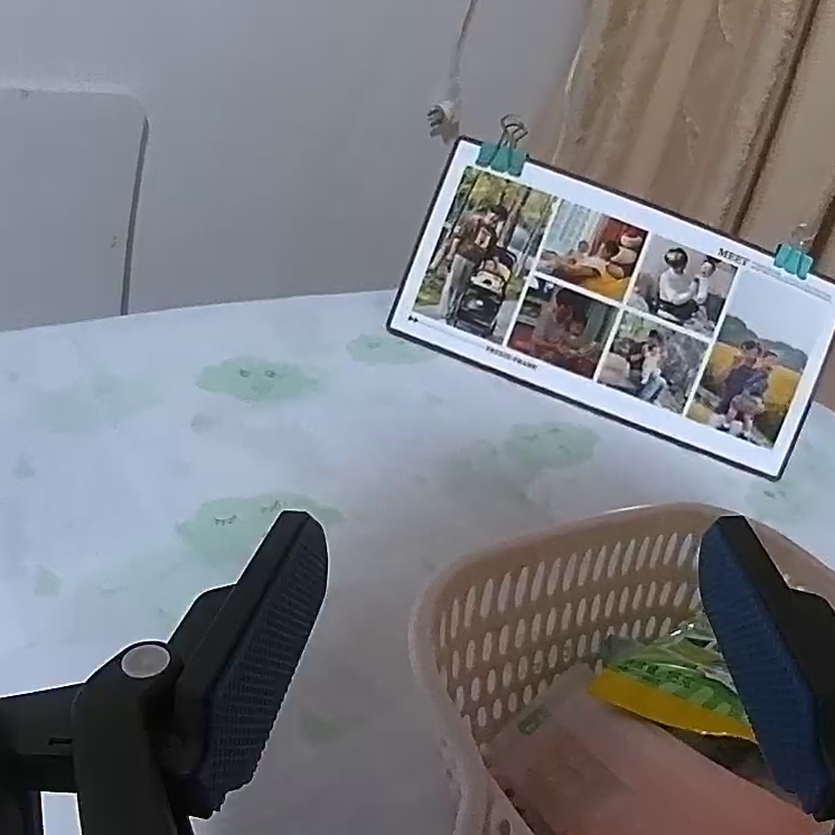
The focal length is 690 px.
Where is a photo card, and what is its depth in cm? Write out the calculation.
Location: (619, 307)
Edges: (423, 231), (813, 383)
Apparent size = √((813 - 423)² + (383 - 231)²) = 419 px
True size ≈ 28.7 cm
Distance = focal length · true size / apparent size = 690 · 28.7 / 419 = 47.3 cm
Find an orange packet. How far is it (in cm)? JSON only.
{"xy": [643, 828], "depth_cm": 12.4}
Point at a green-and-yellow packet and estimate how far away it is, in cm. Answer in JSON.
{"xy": [671, 686], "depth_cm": 16.7}
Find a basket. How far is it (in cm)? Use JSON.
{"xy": [507, 626], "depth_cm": 19.2}
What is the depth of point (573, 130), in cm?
117.3
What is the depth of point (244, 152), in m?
0.833
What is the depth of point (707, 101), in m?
1.004
